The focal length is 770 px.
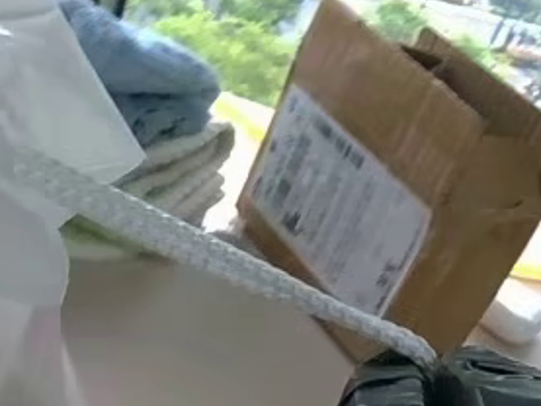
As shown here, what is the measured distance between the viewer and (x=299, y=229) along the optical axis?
395 mm

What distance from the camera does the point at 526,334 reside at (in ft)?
1.44

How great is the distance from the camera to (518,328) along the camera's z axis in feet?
1.43

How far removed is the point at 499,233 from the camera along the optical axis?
34.9 centimetres

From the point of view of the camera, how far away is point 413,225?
1.119 feet

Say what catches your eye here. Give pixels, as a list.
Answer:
- cord [204, 256]

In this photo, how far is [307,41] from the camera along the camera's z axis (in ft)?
1.31

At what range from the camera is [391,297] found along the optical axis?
34.6cm

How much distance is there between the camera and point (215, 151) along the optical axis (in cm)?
40.3
